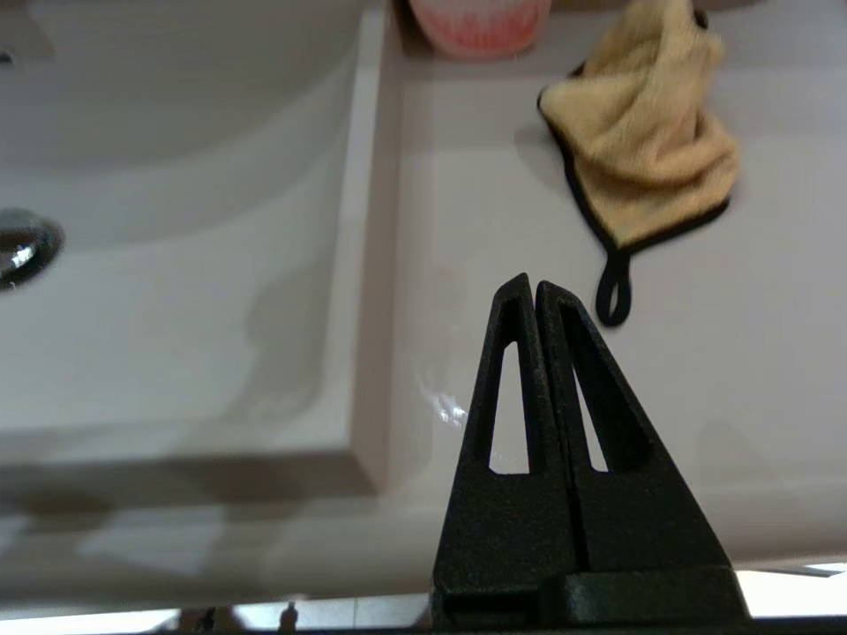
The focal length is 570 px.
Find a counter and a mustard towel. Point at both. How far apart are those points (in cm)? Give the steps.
Counter: at (813, 354), depth: about 30.2 cm
Mustard towel: at (644, 140), depth: about 31.9 cm
Difference in the image plane: about 14.7 cm
Depth difference = 31.9 - 30.2 = 1.7 cm
Total distance = sqrt(difference in the image plane^2 + depth difference^2) = sqrt(14.7^2 + 1.7^2) = 14.8 cm
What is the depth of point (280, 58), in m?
0.392
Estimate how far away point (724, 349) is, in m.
0.305
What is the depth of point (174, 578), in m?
0.256
